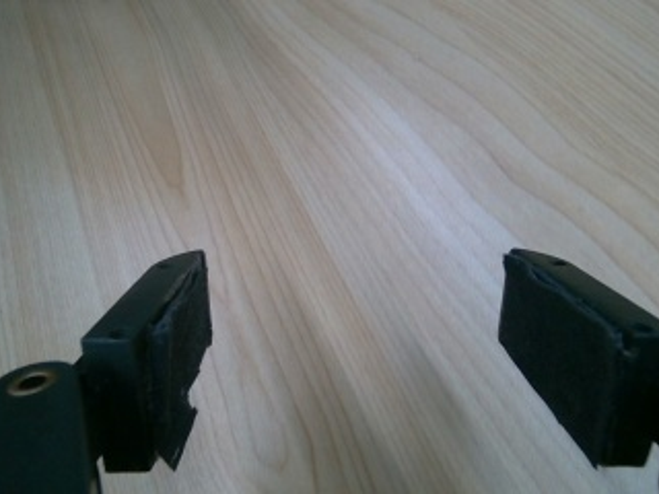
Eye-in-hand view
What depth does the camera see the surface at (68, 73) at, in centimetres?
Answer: 20.7
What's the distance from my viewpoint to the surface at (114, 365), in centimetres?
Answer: 6.4
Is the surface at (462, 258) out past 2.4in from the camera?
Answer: Yep
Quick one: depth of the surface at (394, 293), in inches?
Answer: 5.6
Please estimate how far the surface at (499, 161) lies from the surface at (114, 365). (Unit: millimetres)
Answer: 144
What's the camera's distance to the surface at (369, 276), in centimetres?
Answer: 14.6
